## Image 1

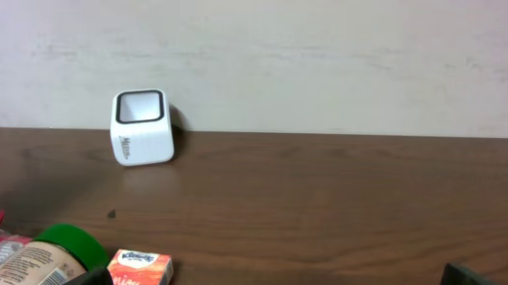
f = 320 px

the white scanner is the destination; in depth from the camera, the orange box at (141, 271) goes farther
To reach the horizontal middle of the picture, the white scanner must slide right.
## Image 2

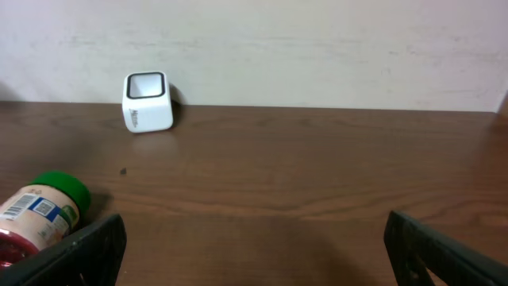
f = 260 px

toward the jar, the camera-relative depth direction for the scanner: closer
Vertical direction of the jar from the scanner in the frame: down
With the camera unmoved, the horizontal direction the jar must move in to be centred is right.
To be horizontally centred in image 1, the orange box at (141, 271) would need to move right.
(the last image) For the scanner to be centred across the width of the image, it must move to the right.
